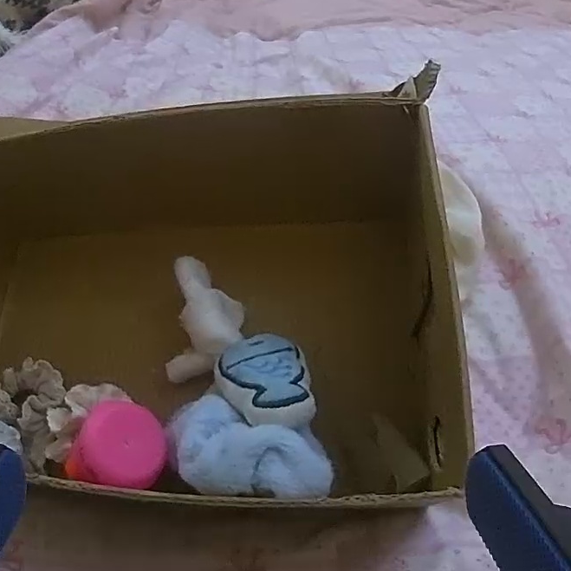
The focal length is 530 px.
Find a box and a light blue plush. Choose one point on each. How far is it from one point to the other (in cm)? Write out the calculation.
Box: at (44, 240), depth ≈ 37.1 cm
Light blue plush: at (222, 455), depth ≈ 21.6 cm
Difference across the image ≈ 17.6 cm
Depth difference = 37.1 - 21.6 = 15.5 cm
Straight-line distance = √(difference across the image² + depth difference²) = √(17.6² + 15.5²) = 23.5 cm
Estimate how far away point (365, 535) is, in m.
0.235
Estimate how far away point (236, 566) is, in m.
0.234
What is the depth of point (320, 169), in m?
0.292
